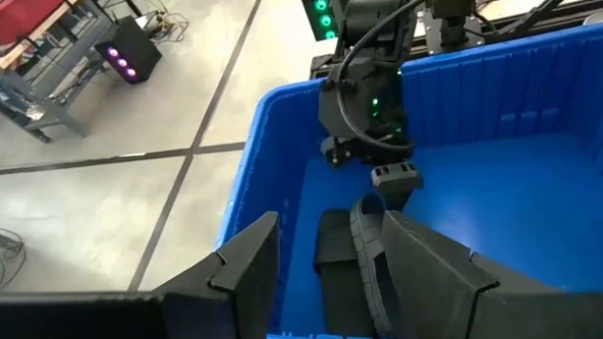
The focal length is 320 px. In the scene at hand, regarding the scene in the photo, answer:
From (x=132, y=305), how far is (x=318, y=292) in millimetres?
535

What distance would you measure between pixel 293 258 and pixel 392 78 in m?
0.37

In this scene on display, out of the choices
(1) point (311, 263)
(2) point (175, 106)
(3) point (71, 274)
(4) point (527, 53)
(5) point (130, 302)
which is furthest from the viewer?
(2) point (175, 106)

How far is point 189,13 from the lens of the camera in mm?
4003

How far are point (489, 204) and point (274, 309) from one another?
0.39 meters

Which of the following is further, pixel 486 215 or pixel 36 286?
pixel 36 286

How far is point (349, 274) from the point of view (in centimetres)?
42.6

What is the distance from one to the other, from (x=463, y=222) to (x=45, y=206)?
10.628 feet

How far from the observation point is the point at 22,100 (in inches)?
118.82

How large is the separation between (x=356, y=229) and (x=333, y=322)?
0.426ft

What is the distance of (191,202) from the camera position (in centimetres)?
207.6

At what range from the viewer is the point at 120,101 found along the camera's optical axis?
10.790 ft

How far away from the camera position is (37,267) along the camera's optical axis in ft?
7.38

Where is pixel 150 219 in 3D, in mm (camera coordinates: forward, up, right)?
(2125, -333, -1002)

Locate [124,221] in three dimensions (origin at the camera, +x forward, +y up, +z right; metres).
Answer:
(2.211, -0.361, -1.227)

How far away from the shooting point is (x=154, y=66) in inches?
137.29

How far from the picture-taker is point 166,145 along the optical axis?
8.344ft

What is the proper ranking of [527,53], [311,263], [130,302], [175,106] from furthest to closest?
[175,106] → [311,263] → [527,53] → [130,302]

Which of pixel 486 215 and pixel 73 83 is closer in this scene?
pixel 486 215

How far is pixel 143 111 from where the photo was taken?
299.4 cm

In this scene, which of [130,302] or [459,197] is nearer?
[130,302]

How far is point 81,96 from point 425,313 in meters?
4.53

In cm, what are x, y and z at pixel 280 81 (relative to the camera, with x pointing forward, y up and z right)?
(248.7, 68.8, -16.3)
